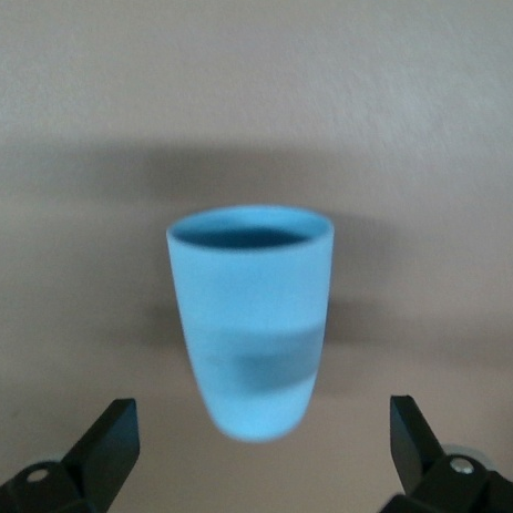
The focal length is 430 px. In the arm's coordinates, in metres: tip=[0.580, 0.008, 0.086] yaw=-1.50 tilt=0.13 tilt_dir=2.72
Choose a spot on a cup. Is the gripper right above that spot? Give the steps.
Cup: at (253, 318)
Going straight down, the gripper lands at: (273, 362)
Offset right in the image ≈ -0.007 m
Offset up in the image ≈ 0.023 m
Image right, in the arm's axes = (cos(yaw), sin(yaw)) = (cos(-1.50), sin(-1.50)) = (0.071, -0.997)
Image up, in the arm's axes = (-sin(yaw), cos(yaw)) = (0.997, 0.071)
Move = offset right × image right + offset up × image up = -0.007 × (0.071, -0.997) + 0.023 × (0.997, 0.071) = (0.022, 0.009) m
New position = tip + move = (0.580, 0.008) + (0.022, 0.009) = (0.602, 0.017) m
Length of the move = √(0.022² + 0.009²) = 0.024 m
Lined up (within 0.02 m)? 0.024 ≥ 0.02, so no
